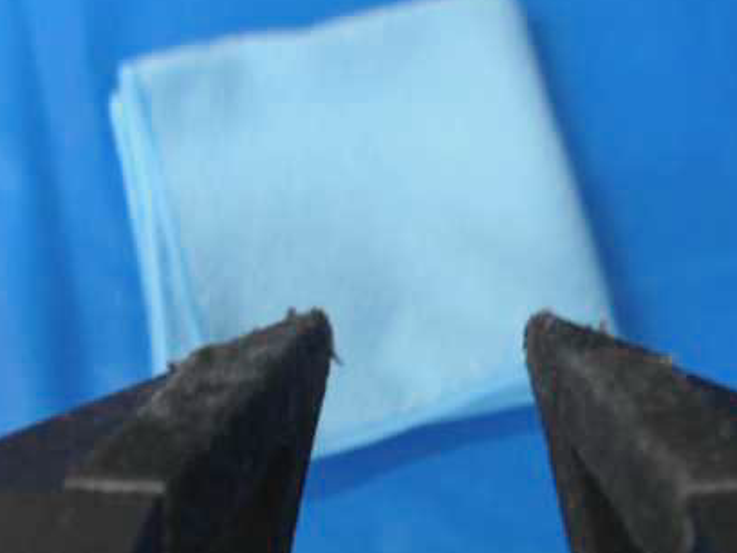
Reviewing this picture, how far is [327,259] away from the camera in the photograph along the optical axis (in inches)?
15.23

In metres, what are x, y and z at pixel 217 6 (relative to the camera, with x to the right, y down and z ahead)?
(-0.055, -0.099, 0.434)

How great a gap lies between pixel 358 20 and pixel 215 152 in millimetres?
72

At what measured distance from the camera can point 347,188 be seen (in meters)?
0.399

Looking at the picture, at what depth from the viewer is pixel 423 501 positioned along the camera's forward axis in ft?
1.184

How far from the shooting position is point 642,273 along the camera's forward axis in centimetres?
38.7

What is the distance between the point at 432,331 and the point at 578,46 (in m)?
0.126

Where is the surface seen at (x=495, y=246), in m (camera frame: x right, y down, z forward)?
(0.042, -0.010, 0.386)

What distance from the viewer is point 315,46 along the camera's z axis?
42.3cm

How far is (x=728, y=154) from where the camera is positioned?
0.404m

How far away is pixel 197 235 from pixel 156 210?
0.016 meters

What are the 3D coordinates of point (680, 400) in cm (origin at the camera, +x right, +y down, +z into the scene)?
(2.9, 1.2, 10.9)

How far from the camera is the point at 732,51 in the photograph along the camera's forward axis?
420mm

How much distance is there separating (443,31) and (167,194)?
0.115 metres

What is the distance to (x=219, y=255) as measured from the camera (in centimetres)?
38.9

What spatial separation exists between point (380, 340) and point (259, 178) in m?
0.074

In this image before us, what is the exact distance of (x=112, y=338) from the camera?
0.384 m

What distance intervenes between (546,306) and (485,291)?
0.067 ft
